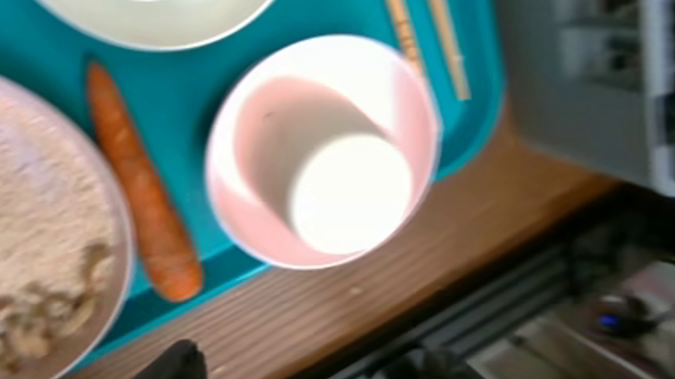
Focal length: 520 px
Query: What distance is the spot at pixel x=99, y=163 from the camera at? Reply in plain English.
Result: 23.8cm, roughly.
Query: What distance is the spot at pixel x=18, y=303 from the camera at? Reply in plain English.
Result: 25.8cm, roughly.
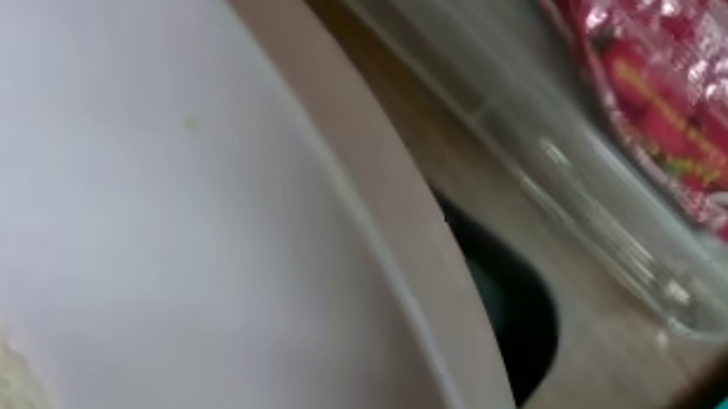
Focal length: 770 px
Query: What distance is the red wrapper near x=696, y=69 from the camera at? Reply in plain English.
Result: 22.7cm, roughly.
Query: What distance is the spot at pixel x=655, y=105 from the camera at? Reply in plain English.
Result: 22.6cm, roughly.
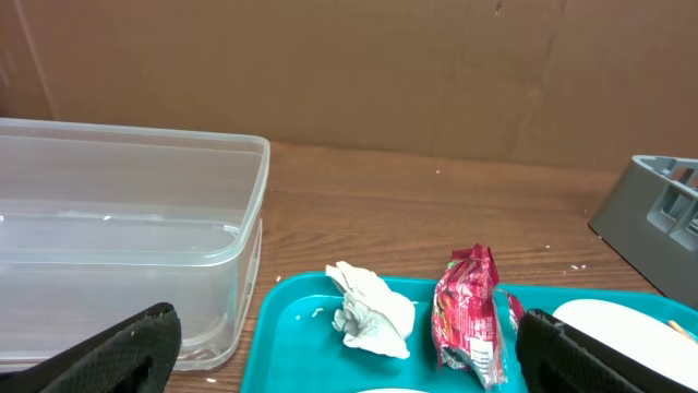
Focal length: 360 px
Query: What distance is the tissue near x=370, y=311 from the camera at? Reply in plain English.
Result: 26.0cm, roughly.
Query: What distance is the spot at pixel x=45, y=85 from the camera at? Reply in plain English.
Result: 55.9cm, roughly.
